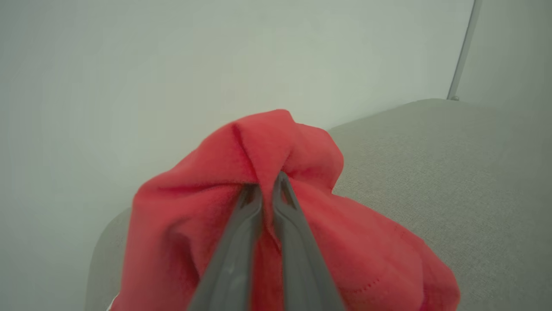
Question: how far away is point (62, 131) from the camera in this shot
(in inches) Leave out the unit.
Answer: 12.4

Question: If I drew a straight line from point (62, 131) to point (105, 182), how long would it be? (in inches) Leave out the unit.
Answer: 4.2

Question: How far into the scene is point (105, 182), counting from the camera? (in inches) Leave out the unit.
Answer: 15.0

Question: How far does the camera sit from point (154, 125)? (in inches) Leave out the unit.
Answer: 15.1

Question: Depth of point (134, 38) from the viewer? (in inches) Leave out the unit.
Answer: 12.3

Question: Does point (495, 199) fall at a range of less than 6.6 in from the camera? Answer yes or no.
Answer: no

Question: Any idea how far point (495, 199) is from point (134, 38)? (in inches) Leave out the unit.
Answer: 20.9

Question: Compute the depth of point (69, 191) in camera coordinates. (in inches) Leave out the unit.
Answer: 14.0

